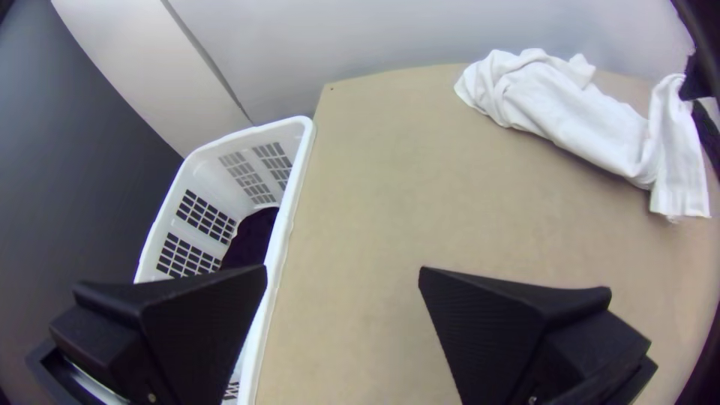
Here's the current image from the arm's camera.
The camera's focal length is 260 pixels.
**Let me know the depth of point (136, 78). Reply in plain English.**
Point (136, 78) is at a depth of 0.69m.

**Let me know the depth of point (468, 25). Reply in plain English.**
Point (468, 25) is at a depth of 0.44m.

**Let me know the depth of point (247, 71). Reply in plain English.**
Point (247, 71) is at a depth of 0.66m.

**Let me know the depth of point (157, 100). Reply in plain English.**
Point (157, 100) is at a depth of 0.80m.

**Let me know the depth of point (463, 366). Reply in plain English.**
Point (463, 366) is at a depth of 0.07m.

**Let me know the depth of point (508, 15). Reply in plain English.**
Point (508, 15) is at a depth of 0.38m.

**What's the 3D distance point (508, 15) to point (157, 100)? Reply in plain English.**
The actual distance between point (508, 15) and point (157, 100) is close to 1.22m.

